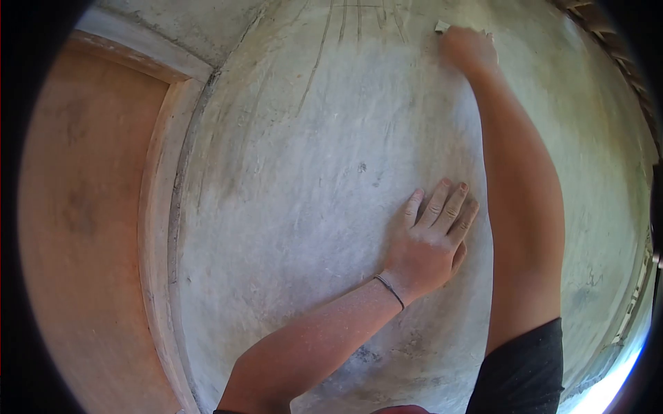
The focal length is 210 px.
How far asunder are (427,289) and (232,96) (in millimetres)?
427

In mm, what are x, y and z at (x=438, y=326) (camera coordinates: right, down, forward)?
(136, 164, 250)

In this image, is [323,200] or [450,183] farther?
[323,200]

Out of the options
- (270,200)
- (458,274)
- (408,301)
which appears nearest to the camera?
(408,301)

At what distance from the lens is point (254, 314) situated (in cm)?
31.7

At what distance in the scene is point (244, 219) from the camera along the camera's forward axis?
308 millimetres

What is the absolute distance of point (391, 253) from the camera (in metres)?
0.244

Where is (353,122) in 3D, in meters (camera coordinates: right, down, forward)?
(0.013, -0.119, 0.265)

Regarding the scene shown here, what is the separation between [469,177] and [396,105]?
0.134 metres

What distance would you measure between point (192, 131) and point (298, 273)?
0.331 meters

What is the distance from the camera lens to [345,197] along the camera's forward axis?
27.1 centimetres

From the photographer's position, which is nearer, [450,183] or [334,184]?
[450,183]

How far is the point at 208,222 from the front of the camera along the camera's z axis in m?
0.328

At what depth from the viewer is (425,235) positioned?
215 millimetres

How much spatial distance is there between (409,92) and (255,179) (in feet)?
0.837

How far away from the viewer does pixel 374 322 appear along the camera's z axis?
200mm

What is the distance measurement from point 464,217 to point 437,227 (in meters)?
0.041

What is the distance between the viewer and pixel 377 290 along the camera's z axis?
0.221m

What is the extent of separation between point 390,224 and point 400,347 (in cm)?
19.0

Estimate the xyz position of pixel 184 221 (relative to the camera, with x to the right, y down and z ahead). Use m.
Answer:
(-0.322, 0.020, 0.343)

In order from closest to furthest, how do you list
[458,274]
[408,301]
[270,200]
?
[408,301] < [458,274] < [270,200]

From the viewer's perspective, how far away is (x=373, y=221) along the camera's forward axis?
0.266 meters
